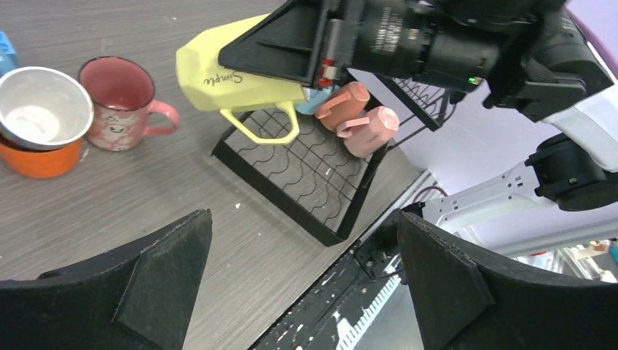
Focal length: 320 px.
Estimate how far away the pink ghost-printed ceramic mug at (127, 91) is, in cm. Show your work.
Real size ≈ 12.6 cm
Opposite edges: (123, 59), (135, 145)
Size in the image = sqrt((135 - 123)^2 + (145 - 59)^2) = 87 px
Distance from the camera = focal length * real size / size in the image = 320 * 12.6 / 87 = 46.3 cm
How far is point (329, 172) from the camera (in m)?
0.671
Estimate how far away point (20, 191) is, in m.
0.402
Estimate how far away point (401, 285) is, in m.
0.679
